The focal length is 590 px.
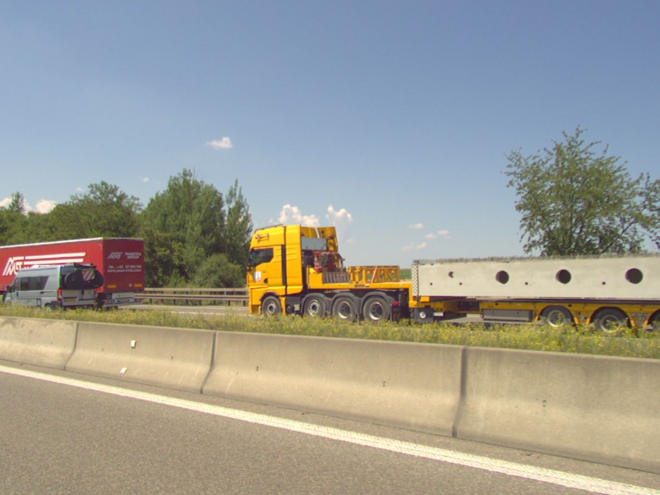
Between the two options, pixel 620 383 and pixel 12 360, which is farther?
pixel 12 360

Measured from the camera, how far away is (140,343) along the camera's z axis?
8614 mm

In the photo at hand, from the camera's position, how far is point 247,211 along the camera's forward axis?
68.3 meters

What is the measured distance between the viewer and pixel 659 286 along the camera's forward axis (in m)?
15.4

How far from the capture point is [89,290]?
25039 mm

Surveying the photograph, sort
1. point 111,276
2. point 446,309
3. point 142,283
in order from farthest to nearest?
point 142,283
point 111,276
point 446,309

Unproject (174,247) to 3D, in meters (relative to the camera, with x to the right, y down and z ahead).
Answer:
(-16.39, -0.01, 60.96)

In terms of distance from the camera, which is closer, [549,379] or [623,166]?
[549,379]

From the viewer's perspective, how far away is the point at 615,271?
15957 mm

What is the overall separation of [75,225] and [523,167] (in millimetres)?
49618

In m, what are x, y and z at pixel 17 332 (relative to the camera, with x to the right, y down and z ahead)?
(-6.08, 1.59, 10.95)

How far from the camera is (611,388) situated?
4891 mm

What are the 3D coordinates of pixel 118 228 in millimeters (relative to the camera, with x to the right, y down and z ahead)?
(-24876, -2149, 67530)

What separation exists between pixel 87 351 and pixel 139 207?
57533 millimetres

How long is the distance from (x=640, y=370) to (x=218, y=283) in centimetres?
5358

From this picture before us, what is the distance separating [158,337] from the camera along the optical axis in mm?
8390

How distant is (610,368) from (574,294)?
487 inches

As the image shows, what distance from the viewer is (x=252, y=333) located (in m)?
7.33

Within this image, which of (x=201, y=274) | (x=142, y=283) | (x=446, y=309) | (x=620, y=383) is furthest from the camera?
(x=201, y=274)

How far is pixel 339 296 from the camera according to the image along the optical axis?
21.5 m

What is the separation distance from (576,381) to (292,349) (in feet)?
10.2

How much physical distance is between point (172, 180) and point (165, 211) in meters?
5.36
